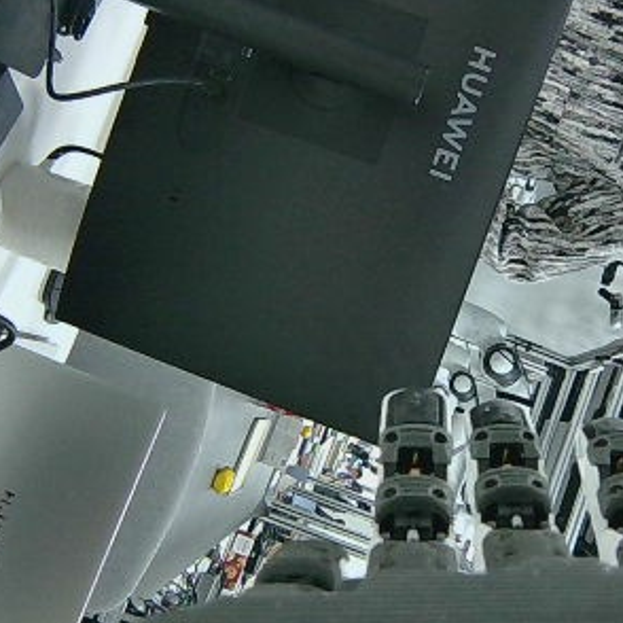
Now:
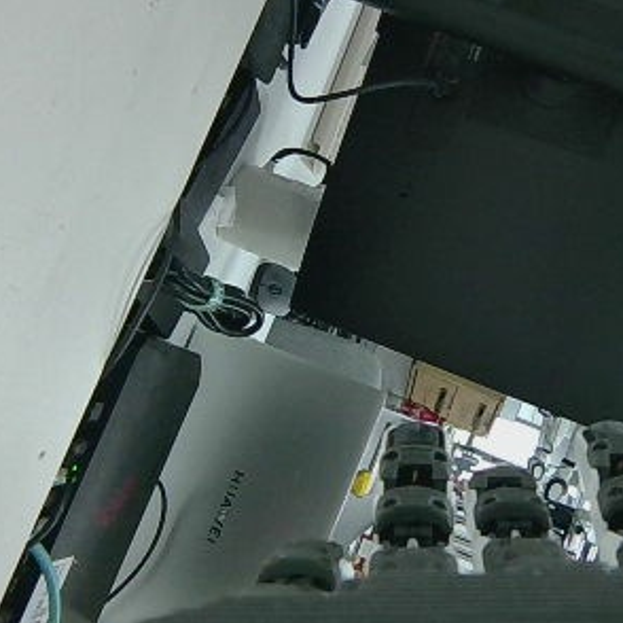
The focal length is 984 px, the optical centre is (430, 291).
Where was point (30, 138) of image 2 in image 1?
out of view
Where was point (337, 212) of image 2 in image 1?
[101, 218]
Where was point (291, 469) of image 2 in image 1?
[65, 489]
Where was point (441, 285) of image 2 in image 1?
[213, 294]
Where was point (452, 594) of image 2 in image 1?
on the gripper
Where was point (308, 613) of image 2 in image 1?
on the gripper
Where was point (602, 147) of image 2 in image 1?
[377, 151]
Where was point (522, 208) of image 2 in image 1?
[295, 215]
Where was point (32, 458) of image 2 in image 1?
out of view
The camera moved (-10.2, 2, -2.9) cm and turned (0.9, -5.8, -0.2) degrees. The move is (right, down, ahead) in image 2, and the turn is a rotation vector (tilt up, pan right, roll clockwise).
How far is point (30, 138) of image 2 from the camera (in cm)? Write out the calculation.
Same point in image 1: out of view, so can't triangulate
Depth ≈ 43.2 cm
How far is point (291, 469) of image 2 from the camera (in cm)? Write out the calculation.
Same point in image 1: (65, 489)
Lens distortion: small
Corrected for the turn = (65, 489) rotated by (-0.9, 5.8, 0.2) degrees = (173, 498)
Disparity in x = 173 - 291 = -118 px
Pixels from centre = 173 - 430 = -257 px
Depth = (focal length * move right - pixels from centre * move ahead) / disparity = (984 * (-10.2) - (-257) * (-2.9)) / (-118) = (-10036.8 - 745.3) / (-118) = -10782.1 / (-118) = 91.4 cm
